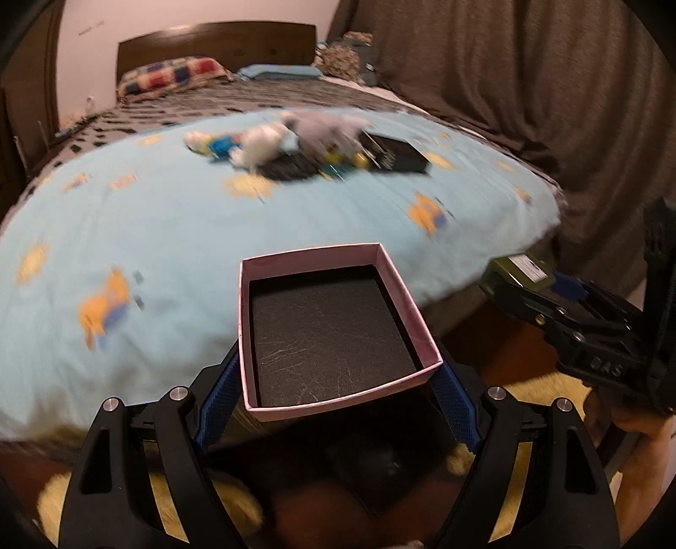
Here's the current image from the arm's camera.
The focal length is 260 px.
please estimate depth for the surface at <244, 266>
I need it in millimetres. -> Roughly 125 mm.
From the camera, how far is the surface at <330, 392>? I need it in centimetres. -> Roughly 9.3 cm.
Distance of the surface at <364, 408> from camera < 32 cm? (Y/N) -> N.
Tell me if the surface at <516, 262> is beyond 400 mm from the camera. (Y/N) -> N.
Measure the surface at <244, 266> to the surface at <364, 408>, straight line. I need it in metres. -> Roughly 0.499 m.
